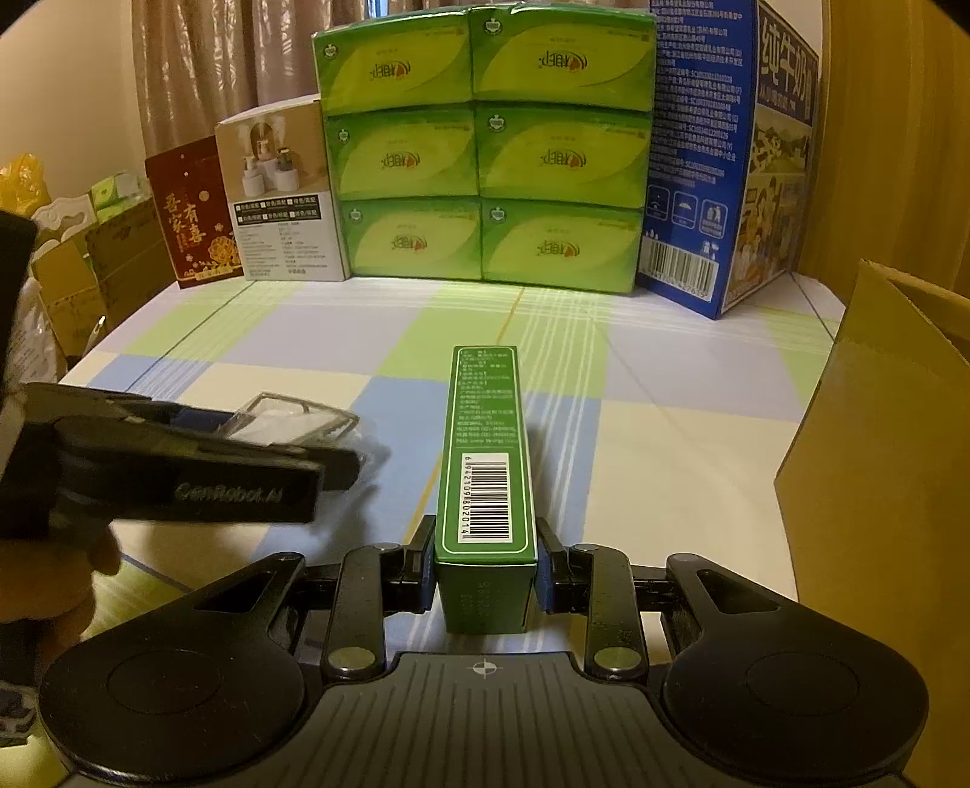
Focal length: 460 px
- Which side should I shove the cardboard box at pixel 735,86 from, right or left, so it slides out of the frame across the more distant side edge?
- right
- The cardboard box at pixel 735,86 should sit in the middle of the final image. Trimming is not allowed, only adding canvas: which side, left or right?
- right
